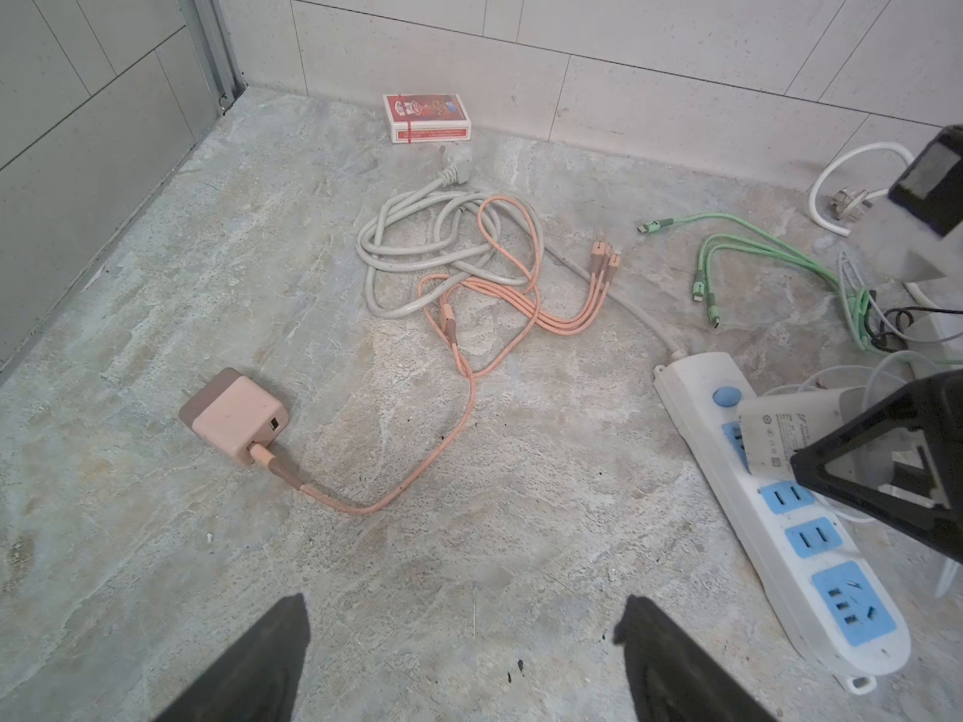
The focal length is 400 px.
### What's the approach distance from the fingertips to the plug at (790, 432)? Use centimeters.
13.1 centimeters

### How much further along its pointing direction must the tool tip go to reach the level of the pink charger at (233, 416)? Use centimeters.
15.0 centimeters

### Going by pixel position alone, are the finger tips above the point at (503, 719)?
Yes

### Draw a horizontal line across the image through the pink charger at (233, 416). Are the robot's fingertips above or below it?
Below

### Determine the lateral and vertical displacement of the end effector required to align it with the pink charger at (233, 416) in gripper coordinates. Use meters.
Left by 0.136 meters; down by 0.039 meters

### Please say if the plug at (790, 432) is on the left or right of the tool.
Right

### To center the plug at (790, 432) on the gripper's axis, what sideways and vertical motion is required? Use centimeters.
Right by 18.9 centimeters; down by 3.9 centimeters

